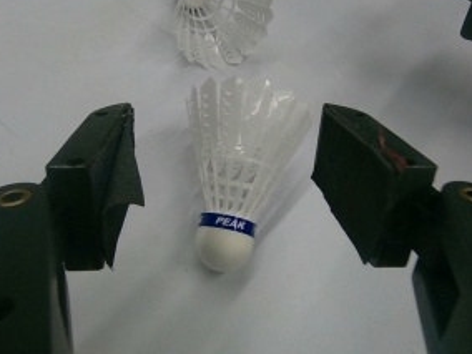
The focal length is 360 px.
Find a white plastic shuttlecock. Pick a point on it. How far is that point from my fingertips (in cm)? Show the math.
Where the fingertips would meet: pixel (224, 139), depth: about 10.8 cm
White plastic shuttlecock: pixel (223, 7), depth: about 23.8 cm
Ahead = object depth - fingertip depth = 23.8 - 10.8 = 13.0 cm
Right of the fingertips: about 0.5 cm
Down from the fingertips: about -9.3 cm
Total distance = sqrt(ahead^2 + right^2 + down^2) = sqrt(13.0^2 + 0.5^2 + (-9.3)^2) = 16.0 cm
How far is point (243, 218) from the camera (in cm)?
15.2
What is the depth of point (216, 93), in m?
0.16
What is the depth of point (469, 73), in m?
0.29
